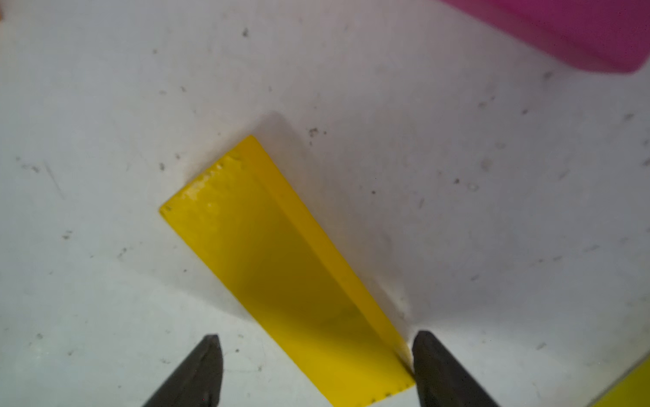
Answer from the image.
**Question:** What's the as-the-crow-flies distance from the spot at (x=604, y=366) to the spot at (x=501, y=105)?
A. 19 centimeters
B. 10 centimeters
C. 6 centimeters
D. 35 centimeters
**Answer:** B

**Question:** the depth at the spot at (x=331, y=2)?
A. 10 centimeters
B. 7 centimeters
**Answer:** B

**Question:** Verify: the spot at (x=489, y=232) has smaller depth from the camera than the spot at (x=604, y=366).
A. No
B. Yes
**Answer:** B

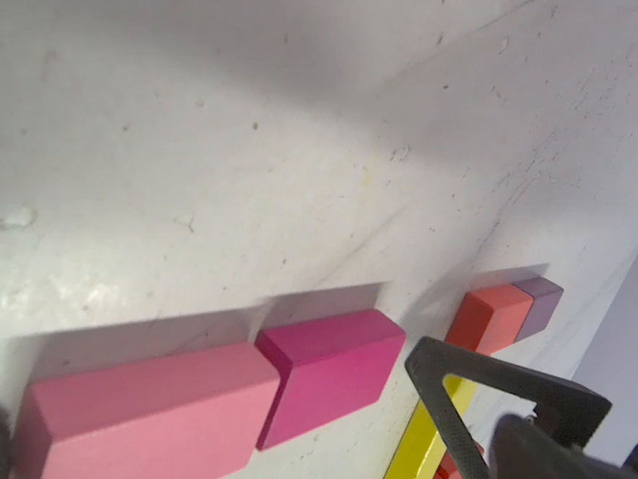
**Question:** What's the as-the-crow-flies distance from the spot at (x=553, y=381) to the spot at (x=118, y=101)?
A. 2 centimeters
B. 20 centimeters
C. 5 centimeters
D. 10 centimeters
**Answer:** B

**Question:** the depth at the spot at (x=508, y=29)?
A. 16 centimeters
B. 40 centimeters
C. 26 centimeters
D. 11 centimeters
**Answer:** A

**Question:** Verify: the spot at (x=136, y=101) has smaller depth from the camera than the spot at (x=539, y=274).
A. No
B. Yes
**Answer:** B

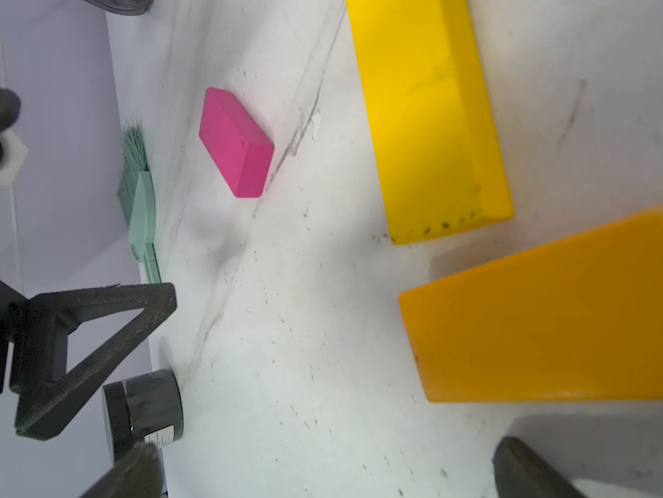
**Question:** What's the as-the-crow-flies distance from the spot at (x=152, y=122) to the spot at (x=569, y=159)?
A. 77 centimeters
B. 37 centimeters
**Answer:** B

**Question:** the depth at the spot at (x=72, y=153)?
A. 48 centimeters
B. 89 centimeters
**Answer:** A

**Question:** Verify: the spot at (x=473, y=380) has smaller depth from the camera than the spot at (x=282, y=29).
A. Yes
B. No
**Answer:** A

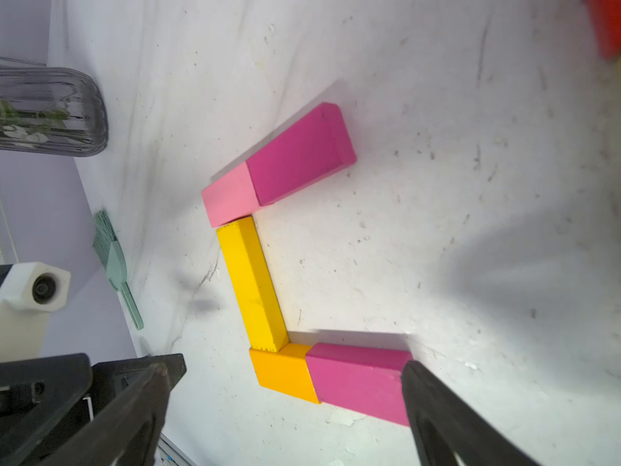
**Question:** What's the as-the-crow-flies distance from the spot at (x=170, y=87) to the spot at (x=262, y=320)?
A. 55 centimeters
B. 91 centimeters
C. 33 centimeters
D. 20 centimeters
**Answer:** D

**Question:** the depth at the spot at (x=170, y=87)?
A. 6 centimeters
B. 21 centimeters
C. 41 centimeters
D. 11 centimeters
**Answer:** B

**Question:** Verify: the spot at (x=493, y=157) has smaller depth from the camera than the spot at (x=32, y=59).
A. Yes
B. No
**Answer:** A

